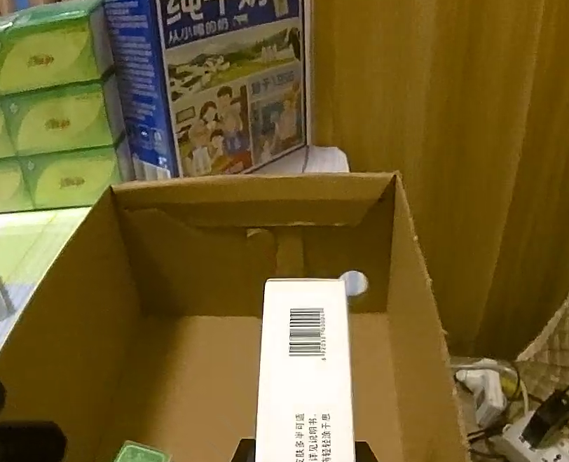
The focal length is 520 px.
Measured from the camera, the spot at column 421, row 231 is 77.4 cm away.
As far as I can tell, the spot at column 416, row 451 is 26.2 cm from the camera.
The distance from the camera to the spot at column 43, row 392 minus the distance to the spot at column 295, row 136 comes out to -42.9 cm.
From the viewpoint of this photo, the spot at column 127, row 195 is 36.8 cm away.
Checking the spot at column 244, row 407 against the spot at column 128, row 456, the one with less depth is the spot at column 128, row 456.
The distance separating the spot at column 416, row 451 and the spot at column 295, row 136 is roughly 49.3 cm.
